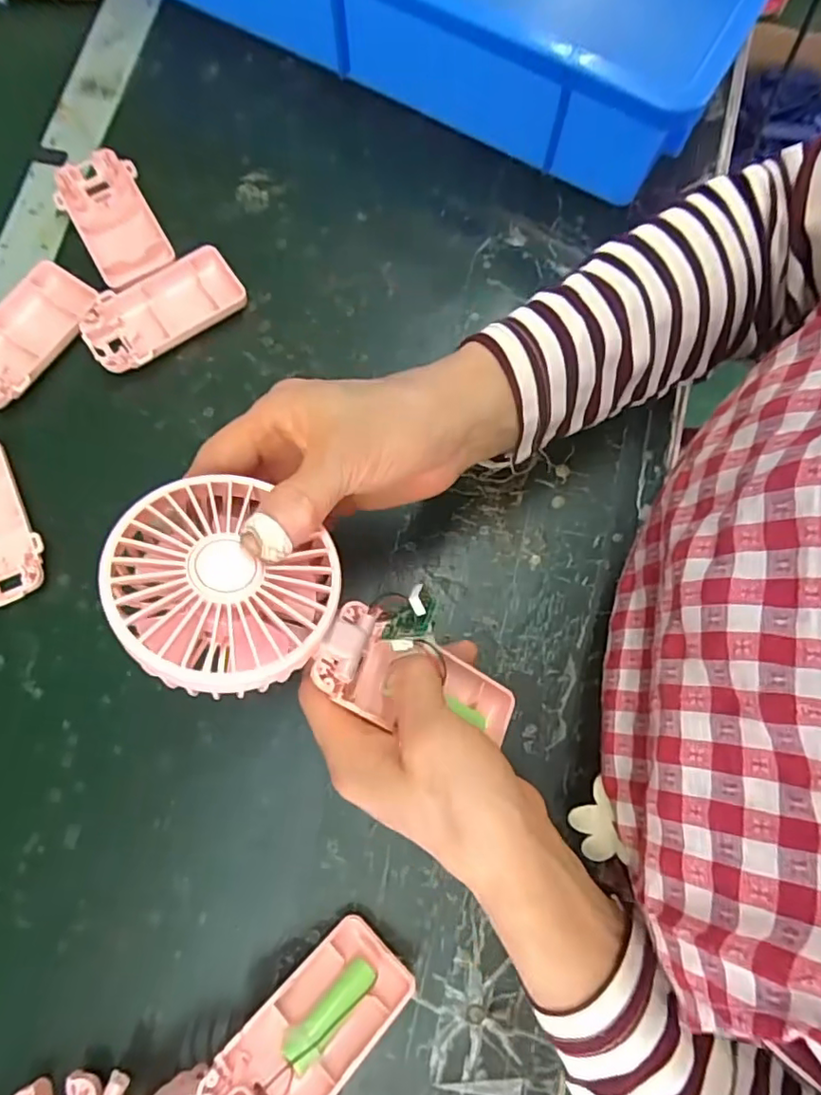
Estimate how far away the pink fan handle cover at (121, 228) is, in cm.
37.5
